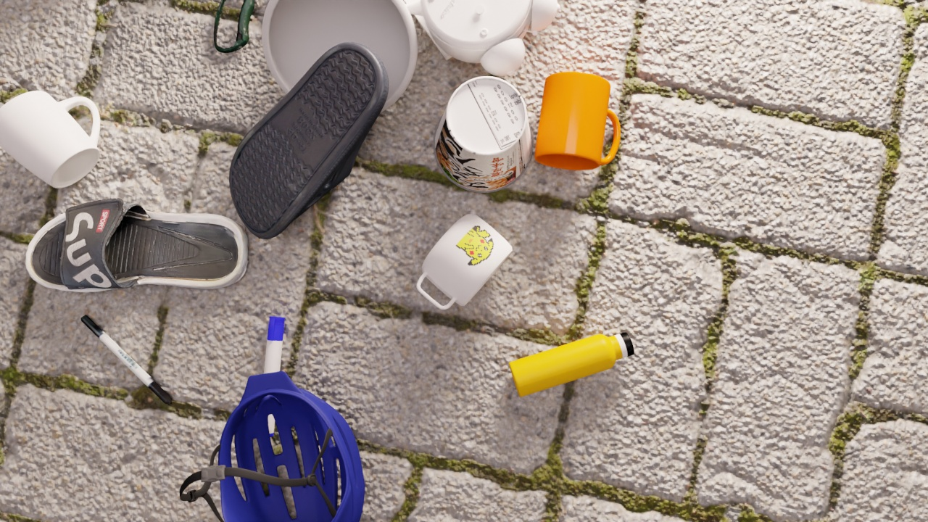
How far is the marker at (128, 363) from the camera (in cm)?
80.4
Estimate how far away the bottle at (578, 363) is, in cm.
78.5
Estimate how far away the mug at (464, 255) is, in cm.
76.3
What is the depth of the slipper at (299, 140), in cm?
77.8
